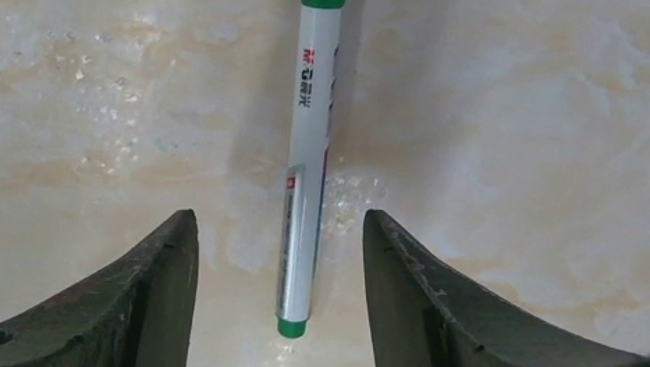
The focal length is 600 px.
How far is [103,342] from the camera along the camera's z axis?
0.236ft

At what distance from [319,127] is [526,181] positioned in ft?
0.20

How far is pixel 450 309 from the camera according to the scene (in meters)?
0.09

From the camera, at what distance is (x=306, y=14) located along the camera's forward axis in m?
0.14

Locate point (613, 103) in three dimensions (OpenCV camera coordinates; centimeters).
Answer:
(7.7, -2.2, 16.3)

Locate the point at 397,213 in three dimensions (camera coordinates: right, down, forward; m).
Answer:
(0.021, 0.009, 0.178)

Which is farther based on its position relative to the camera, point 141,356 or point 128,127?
point 128,127

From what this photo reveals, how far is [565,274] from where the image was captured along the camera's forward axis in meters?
0.19

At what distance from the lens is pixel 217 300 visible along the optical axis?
193mm

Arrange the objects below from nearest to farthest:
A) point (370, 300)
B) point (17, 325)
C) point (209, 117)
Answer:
point (17, 325), point (370, 300), point (209, 117)

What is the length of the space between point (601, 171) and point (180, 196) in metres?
0.12

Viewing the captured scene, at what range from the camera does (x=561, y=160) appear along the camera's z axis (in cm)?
17.1

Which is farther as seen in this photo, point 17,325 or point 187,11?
point 187,11

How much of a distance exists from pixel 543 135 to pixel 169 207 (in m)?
0.11

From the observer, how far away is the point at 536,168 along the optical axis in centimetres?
17.2

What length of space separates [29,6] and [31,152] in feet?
0.14

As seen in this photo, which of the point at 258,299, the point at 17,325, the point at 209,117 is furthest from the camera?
the point at 258,299

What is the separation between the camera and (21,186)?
0.17m

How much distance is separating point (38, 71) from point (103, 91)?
0.061ft

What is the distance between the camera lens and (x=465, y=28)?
0.15 m

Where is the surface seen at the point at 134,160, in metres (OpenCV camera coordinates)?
(-0.055, -0.007, 0.171)

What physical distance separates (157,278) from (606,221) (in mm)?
136

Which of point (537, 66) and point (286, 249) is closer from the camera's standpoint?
point (537, 66)
